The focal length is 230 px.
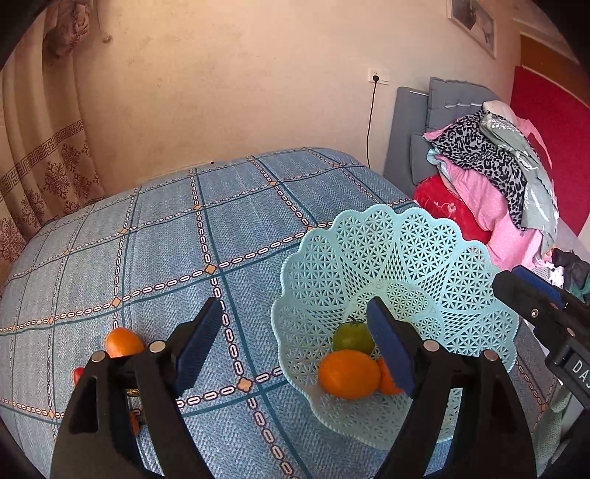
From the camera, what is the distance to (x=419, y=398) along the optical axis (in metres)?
0.05

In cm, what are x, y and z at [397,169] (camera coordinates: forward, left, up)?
(136.6, -71.0, 48.9)

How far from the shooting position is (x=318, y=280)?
205mm

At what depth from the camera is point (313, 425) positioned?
0.13 metres

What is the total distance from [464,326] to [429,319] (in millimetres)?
40

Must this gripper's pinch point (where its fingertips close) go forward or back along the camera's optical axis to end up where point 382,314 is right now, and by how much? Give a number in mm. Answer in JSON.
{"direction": "back", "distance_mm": 35}

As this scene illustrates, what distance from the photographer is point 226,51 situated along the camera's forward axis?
69.0 centimetres

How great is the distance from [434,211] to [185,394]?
1.39 meters

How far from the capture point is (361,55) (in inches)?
34.83

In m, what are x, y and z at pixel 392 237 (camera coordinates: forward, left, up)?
(0.227, -0.107, 0.005)

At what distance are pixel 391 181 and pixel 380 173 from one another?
0.11 meters

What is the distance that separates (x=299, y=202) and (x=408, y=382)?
0.28 m

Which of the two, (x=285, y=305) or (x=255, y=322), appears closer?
(x=285, y=305)

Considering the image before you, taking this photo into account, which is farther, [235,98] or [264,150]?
[264,150]

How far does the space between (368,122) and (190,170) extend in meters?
1.18

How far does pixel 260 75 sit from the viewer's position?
2.712 ft

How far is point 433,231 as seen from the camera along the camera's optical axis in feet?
0.69

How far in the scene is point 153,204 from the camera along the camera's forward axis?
33.5cm

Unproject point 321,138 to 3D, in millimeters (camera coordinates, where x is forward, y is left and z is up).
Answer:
(1169, -161, 576)

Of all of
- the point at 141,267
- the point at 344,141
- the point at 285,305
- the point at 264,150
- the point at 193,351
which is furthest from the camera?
the point at 344,141

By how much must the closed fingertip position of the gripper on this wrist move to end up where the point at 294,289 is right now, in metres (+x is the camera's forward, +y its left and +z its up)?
(0.052, -0.002, -0.004)

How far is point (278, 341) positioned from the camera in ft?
0.46

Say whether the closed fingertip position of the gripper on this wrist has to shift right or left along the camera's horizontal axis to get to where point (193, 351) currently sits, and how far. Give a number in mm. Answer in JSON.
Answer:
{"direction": "left", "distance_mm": 38}

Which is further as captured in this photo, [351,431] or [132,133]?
[132,133]

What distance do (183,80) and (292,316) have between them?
1032 millimetres

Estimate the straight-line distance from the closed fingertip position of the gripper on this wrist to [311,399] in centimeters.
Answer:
6.5

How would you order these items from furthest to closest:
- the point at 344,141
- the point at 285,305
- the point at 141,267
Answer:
the point at 344,141 → the point at 141,267 → the point at 285,305
